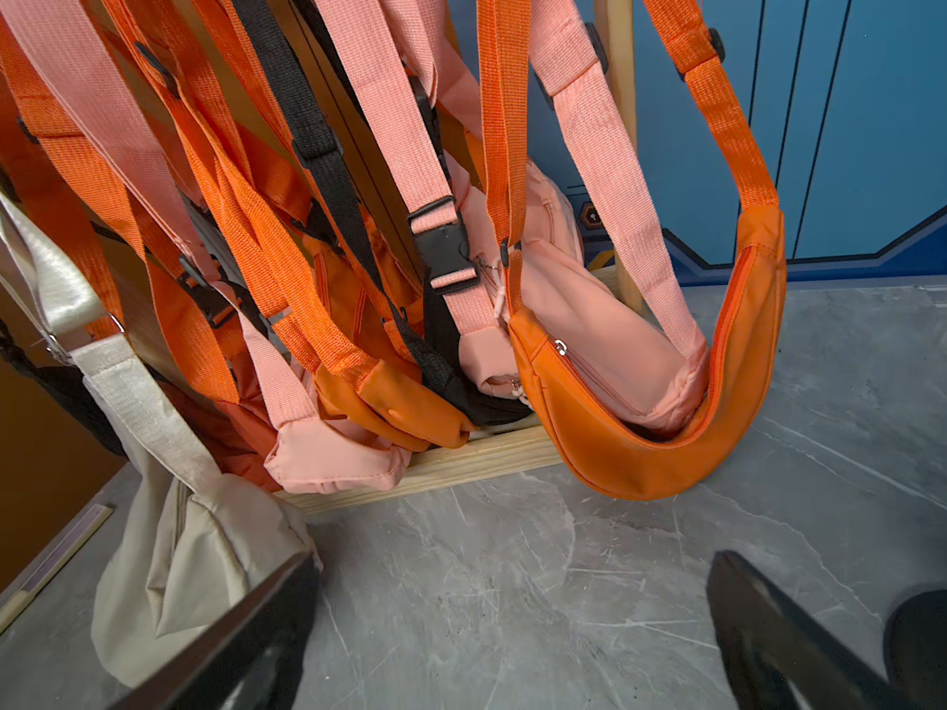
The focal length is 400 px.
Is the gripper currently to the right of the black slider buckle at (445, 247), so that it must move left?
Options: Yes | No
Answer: Yes
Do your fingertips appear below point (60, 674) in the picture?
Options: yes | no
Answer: no
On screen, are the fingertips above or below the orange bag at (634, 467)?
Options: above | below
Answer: below
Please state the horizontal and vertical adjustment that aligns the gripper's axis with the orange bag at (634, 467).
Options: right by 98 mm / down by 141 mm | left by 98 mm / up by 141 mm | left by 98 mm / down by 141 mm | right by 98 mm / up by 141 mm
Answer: right by 98 mm / down by 141 mm
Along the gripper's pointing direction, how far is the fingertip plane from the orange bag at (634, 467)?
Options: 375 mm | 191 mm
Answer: 191 mm
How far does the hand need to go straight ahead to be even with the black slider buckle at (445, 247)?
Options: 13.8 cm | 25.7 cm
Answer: 25.7 cm
